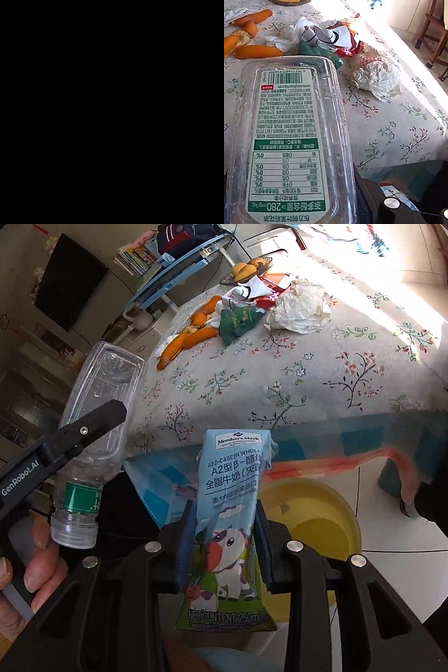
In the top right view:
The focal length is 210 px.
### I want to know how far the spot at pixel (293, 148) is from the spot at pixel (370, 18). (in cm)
Roughly 51.5 centimetres.

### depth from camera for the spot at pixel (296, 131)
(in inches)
The depth is 3.4 inches.

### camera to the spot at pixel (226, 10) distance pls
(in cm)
37.5 centimetres, roughly.

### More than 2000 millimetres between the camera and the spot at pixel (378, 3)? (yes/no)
no

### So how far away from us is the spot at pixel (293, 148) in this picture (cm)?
Roughly 8.1 centimetres from the viewpoint.

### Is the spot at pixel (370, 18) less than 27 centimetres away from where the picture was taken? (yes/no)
no

